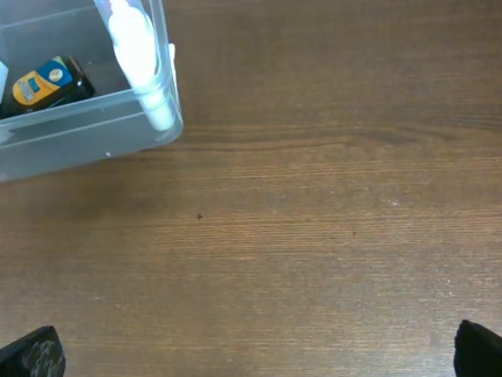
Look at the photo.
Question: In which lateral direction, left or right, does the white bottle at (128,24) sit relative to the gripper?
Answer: left

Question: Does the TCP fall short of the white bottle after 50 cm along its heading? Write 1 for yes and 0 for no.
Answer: 0

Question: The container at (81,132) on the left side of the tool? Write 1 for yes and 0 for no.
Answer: 1

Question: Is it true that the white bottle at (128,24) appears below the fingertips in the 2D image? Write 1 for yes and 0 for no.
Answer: 0

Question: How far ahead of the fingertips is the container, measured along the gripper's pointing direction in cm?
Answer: approximately 24.0 cm

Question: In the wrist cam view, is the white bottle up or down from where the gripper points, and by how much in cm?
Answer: up 8.0 cm

